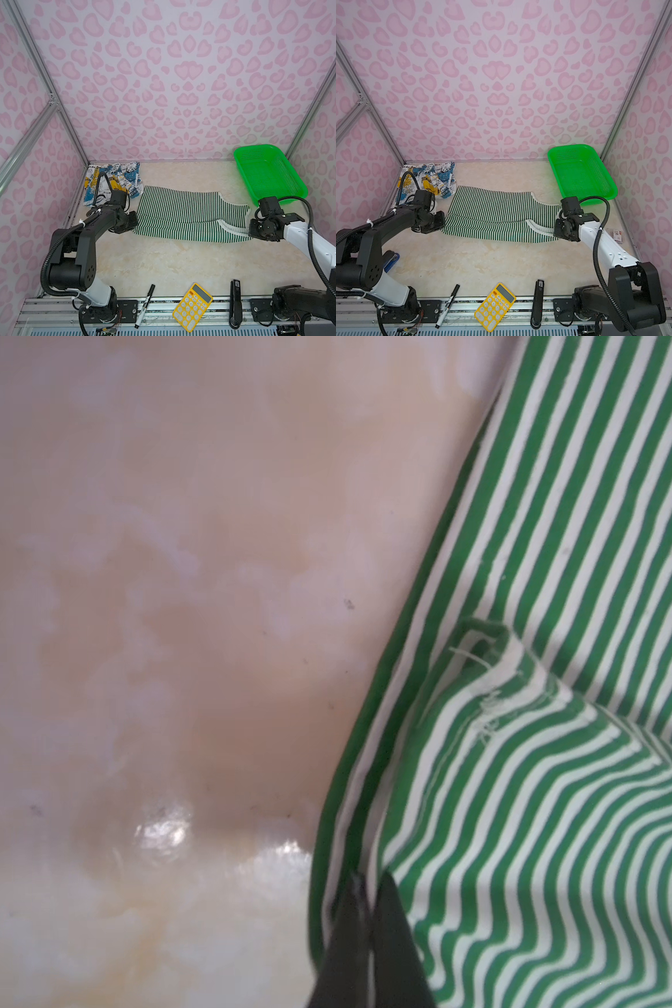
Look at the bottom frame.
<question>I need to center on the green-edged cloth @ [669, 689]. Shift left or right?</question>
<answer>Right</answer>
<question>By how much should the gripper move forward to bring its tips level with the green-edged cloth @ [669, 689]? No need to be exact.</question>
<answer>5 centimetres</answer>
